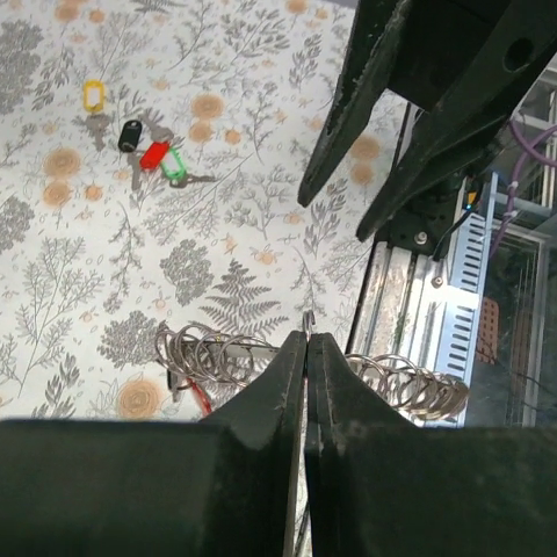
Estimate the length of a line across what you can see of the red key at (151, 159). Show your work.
Actual span: about 3.9 cm
Endpoints: (144, 170), (162, 143)
Span in pixels = sqrt((162 - 144)^2 + (170 - 143)^2) = 32 px
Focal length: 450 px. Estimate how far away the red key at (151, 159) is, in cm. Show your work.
Depth = focal length * actual span / span in pixels = 450 * 3.9 / 32 = 54.8 cm
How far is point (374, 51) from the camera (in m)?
0.155
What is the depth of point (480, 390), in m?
0.470
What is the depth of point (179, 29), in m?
0.603
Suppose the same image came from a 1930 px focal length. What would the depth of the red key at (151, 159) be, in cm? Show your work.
Depth = focal length * actual span / span in pixels = 1930 * 3.9 / 32 = 235.2 cm
